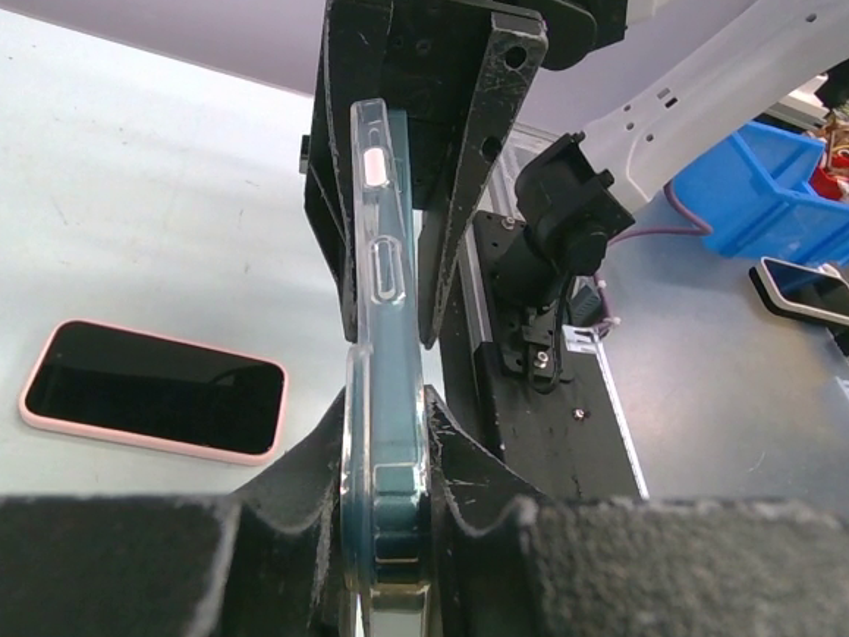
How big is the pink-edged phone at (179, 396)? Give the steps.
Actual size: about 15.1 cm
Endpoints: (34, 369), (282, 416)
Size in pixels = sqrt((282 - 34)^2 + (416 - 369)^2) = 252 px
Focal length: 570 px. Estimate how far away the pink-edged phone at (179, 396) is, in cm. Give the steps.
Depth = focal length * actual size / size in pixels = 570 * 15.1 / 252 = 34.2 cm
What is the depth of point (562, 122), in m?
0.784
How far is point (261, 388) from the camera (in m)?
0.386
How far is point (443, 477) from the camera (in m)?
0.086
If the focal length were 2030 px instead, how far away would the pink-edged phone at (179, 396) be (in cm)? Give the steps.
Depth = focal length * actual size / size in pixels = 2030 * 15.1 / 252 = 121.6 cm
